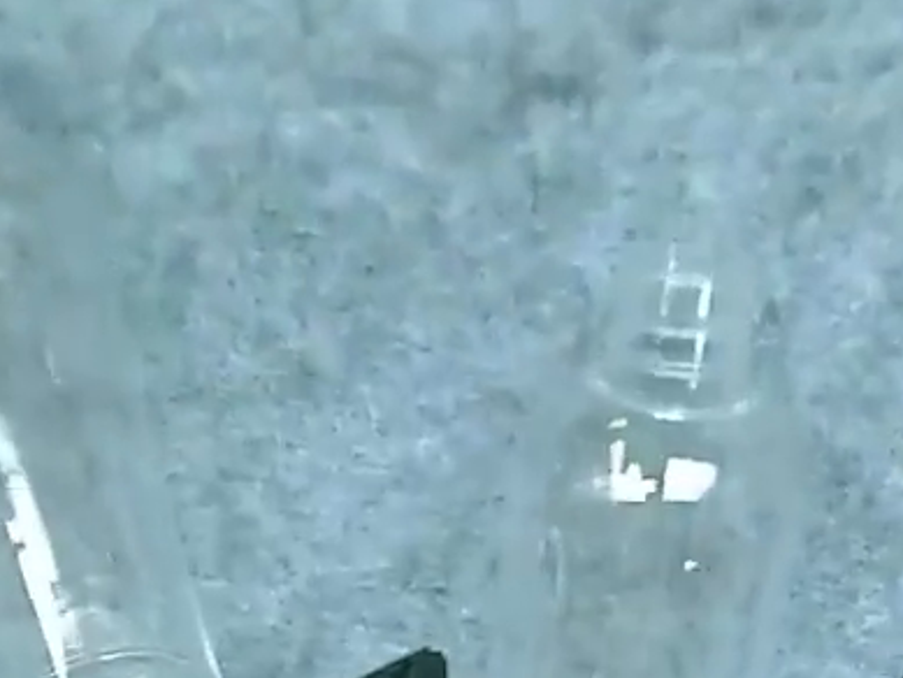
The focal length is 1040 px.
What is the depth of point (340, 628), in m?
0.181
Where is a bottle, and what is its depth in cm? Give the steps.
Pixel: (648, 558)
Edges: (503, 586), (773, 642)
Apparent size = √((773 - 503)² + (642 - 586)²) = 276 px
True size ≈ 4.7 cm
Distance = focal length · true size / apparent size = 1040 · 4.7 / 276 = 17.7 cm
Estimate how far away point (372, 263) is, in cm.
15.4
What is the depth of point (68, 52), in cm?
14.4
